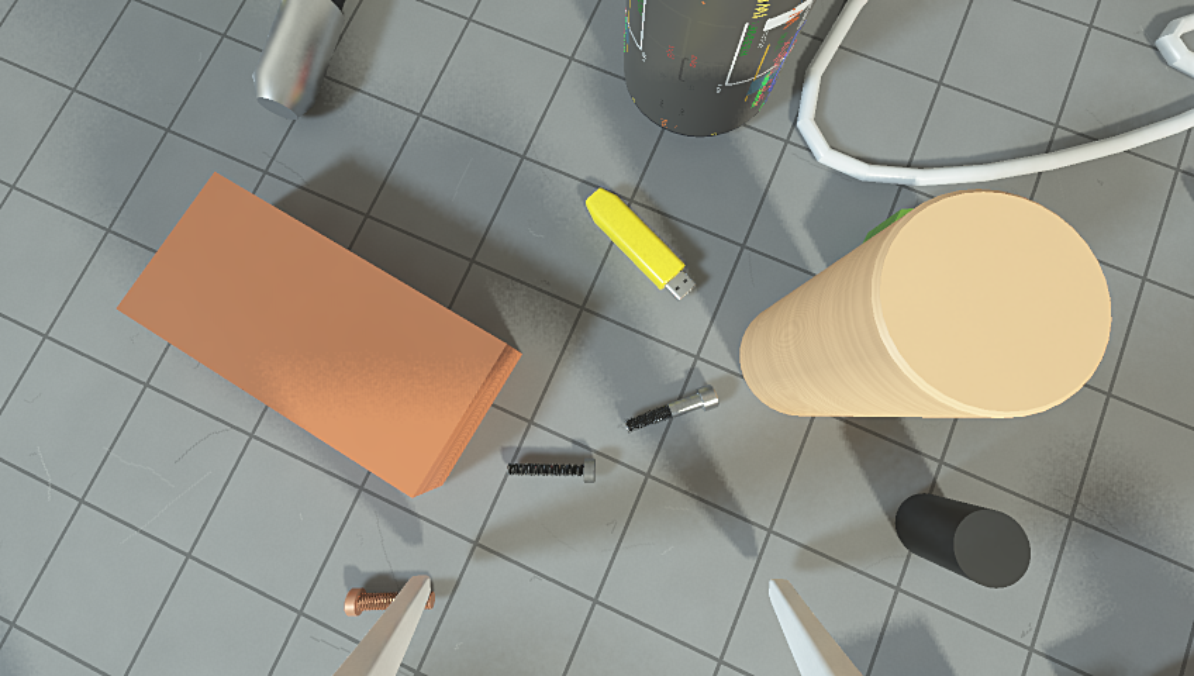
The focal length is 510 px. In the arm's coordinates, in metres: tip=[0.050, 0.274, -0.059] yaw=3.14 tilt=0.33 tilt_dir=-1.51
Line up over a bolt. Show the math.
Bolt: at (555, 469)
Going straight down, the gripper lands at: (600, 574)
Offset right in the picture ~ -0.014 m
Offset up in the picture ~ 0.033 m
Picture right, in the arm's axes = (cos(yaw), sin(yaw)) = (cos(3.14), sin(3.14)) = (-1.000, 0.002)
Picture up, in the arm's axes = (-sin(yaw), cos(yaw)) = (-0.002, -1.000)
Move = offset right * picture right + offset up * picture up = -0.014 * (-1.000, 0.002) + 0.033 * (-0.002, -1.000) = (0.014, -0.033) m
Target = tip + move = (0.050, 0.274) + (0.014, -0.033) = (0.064, 0.241) m
Length of the move = sqrt(0.014**2 + (-0.033)**2) = 0.036 m
Lined up before moving (within 0.02 m)? 0.036 >= 0.02, so no
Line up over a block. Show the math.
Block: at (321, 335)
Going straight down, the gripper lands at: (600, 574)
Offset right in the picture ~ -0.080 m
Offset up in the picture ~ 0.072 m
Picture right, in the arm's axes = (cos(yaw), sin(yaw)) = (cos(3.14), sin(3.14)) = (-1.000, 0.002)
Picture up, in the arm's axes = (-sin(yaw), cos(yaw)) = (-0.002, -1.000)
Move = offset right * picture right + offset up * picture up = -0.080 * (-1.000, 0.002) + 0.072 * (-0.002, -1.000) = (0.080, -0.072) m
Target = tip + move = (0.050, 0.274) + (0.080, -0.072) = (0.130, 0.202) m
Length of the move = sqrt(0.080**2 + (-0.072)**2) = 0.108 m
Lined up before moving (within 0.02 m)? 0.108 >= 0.02, so no
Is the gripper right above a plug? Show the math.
Plug: at (639, 242)
Going straight down, the gripper lands at: (600, 574)
Offset right in the picture ~ 0.013 m
Offset up in the picture ~ 0.106 m
Picture right, in the arm's axes = (cos(yaw), sin(yaw)) = (cos(3.14), sin(3.14)) = (-1.000, 0.002)
Picture up, in the arm's axes = (-sin(yaw), cos(yaw)) = (-0.002, -1.000)
Move = offset right * picture right + offset up * picture up = 0.013 * (-1.000, 0.002) + 0.106 * (-0.002, -1.000) = (-0.013, -0.106) m
Target = tip + move = (0.050, 0.274) + (-0.013, -0.106) = (0.037, 0.168) m
Length of the move = sqrt((-0.013)**2 + (-0.106)**2) = 0.107 m
Lined up (within 0.02 m)? 0.107 >= 0.02, so no
